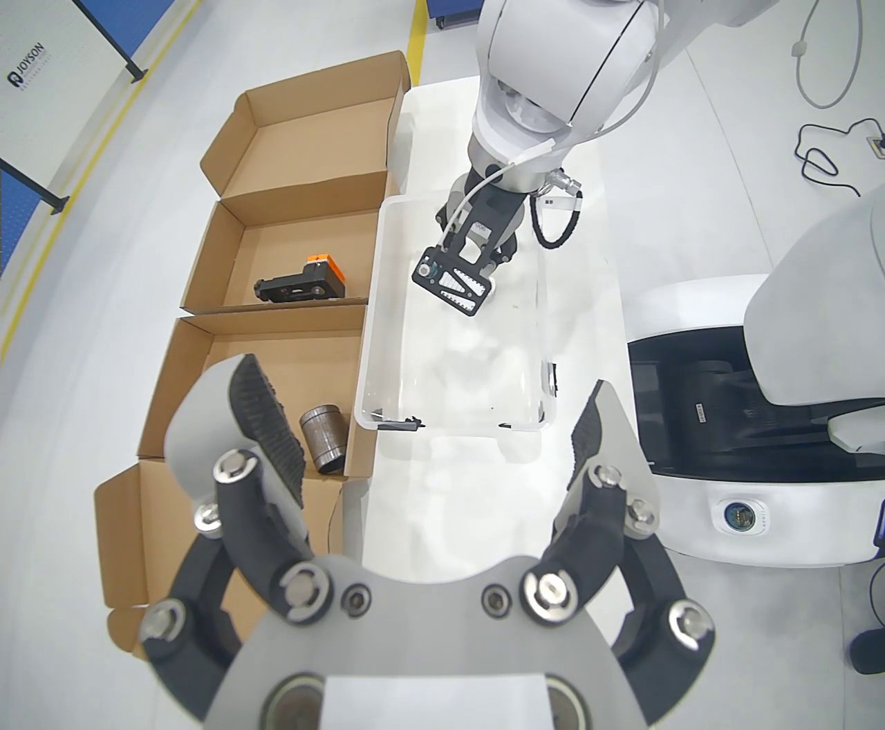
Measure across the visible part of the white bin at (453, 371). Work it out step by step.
Real span ≈ 22.0 cm
Opposite edges: (368, 307), (544, 318)
Apparent span = √((544 − 368)² + (318 − 307)²) = 176 px
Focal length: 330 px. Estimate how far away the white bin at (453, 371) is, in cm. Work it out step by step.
Depth = focal length × real span / apparent span = 330 × 22.0 / 176 = 41.2 cm
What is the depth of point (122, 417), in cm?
135.9
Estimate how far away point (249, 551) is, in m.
0.07
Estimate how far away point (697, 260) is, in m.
1.02
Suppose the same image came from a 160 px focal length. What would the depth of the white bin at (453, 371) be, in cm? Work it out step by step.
Depth = focal length × real span / apparent span = 160 × 22.0 / 176 = 20.0 cm
